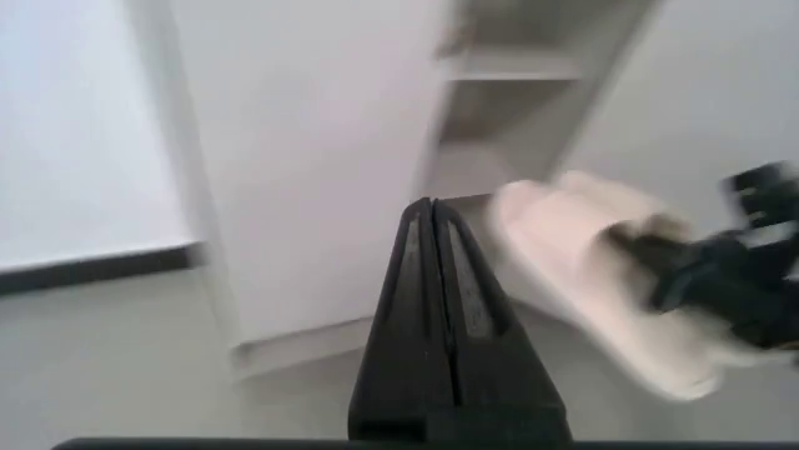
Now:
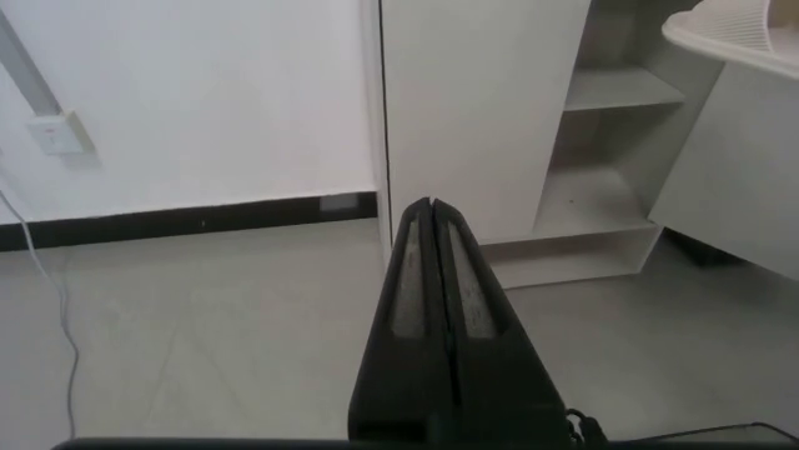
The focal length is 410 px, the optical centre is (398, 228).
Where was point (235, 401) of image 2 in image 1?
out of view
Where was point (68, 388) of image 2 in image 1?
out of view
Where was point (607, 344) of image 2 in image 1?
out of view
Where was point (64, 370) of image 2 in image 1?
out of view
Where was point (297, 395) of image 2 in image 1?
out of view
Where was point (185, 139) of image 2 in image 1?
out of view
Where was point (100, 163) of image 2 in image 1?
out of view
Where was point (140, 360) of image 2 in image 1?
out of view
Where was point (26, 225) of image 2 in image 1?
out of view
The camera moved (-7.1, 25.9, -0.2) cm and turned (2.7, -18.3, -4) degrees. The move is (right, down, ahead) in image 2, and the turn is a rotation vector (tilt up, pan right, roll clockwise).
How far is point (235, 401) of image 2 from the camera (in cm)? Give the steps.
Same point in image 1: out of view, so can't triangulate
Estimated depth ≈ 58.2 cm
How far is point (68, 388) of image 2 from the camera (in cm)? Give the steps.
Same point in image 1: out of view, so can't triangulate
Estimated depth ≈ 60.0 cm
